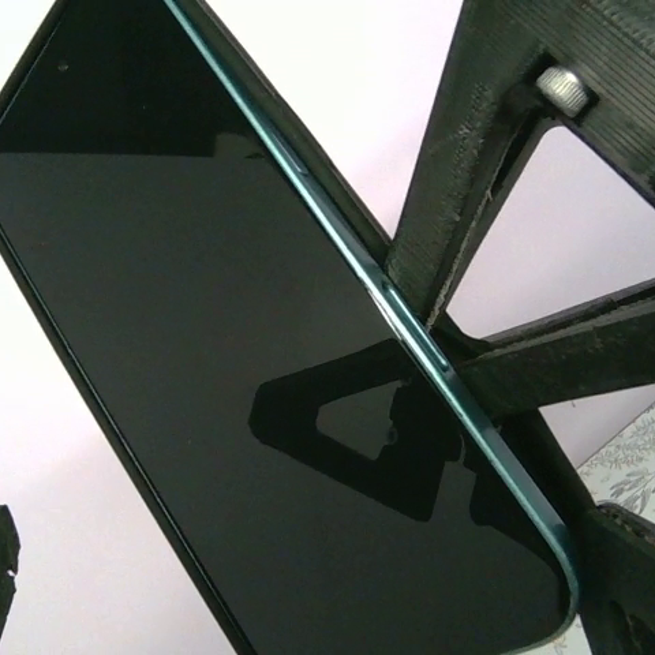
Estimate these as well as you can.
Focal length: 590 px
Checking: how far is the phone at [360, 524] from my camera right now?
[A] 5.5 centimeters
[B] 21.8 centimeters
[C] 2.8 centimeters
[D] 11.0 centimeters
[D]
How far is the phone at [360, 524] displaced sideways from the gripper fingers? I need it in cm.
1.3 centimeters to the right
